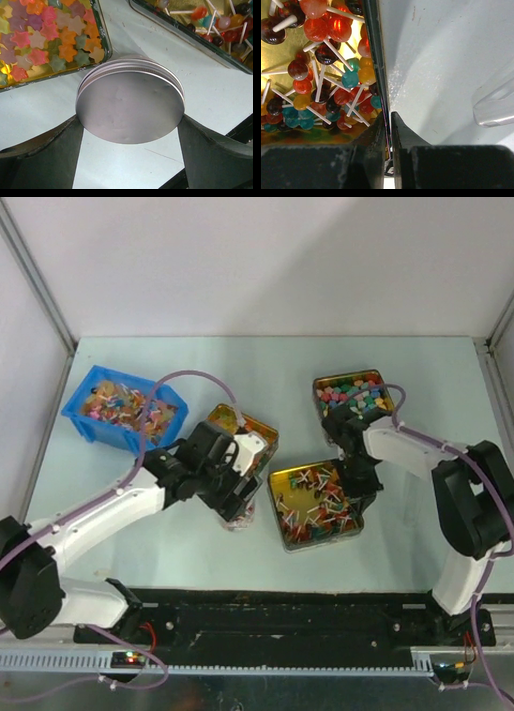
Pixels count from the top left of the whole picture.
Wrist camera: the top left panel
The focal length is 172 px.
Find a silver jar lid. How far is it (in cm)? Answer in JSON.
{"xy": [130, 99], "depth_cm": 11.5}
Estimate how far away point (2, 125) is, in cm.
25.0
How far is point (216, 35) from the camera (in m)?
0.208
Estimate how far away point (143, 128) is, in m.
0.134
